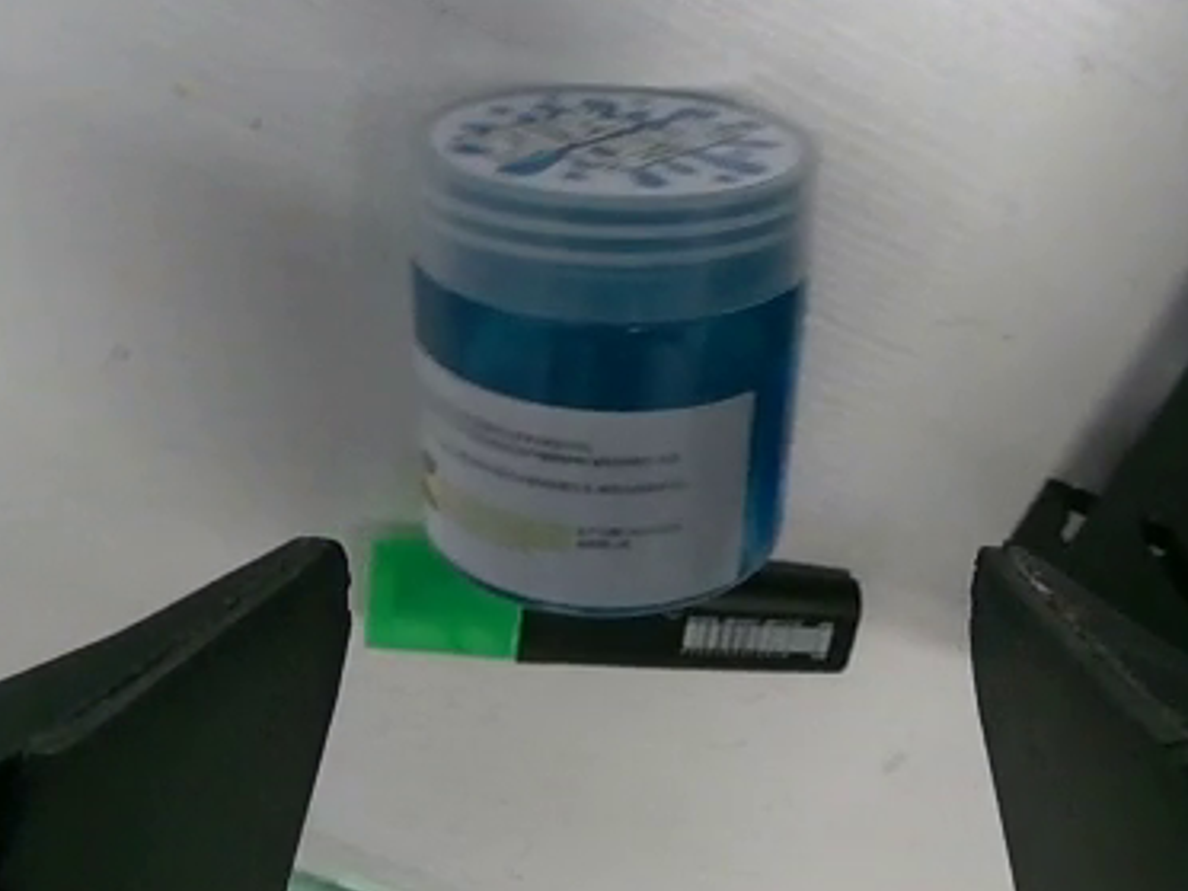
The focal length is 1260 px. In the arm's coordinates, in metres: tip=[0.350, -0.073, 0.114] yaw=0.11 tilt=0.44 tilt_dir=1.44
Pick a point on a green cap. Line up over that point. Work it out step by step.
Green cap: at (426, 608)
Where the gripper would land: (633, 420)
Offset right in the image ≈ -0.042 m
Offset up in the image ≈ -0.068 m
Image right, in the arm's axes = (cos(yaw), sin(yaw)) = (cos(0.11), sin(0.11)) = (0.994, 0.110)
Image up, in the arm's axes = (-sin(yaw), cos(yaw)) = (-0.110, 0.994)
Move = offset right × image right + offset up × image up = -0.042 × (0.994, 0.110) + (-0.068) × (-0.110, 0.994) = (-0.034, -0.072) m
New position = tip + move = (0.350, -0.073) + (-0.034, -0.072) = (0.316, -0.145) m
Distance to move = √((-0.034)² + (-0.072)²) = 0.080 m
Lined up before the move (within 0.02 m)? 0.080 ≥ 0.02, so no
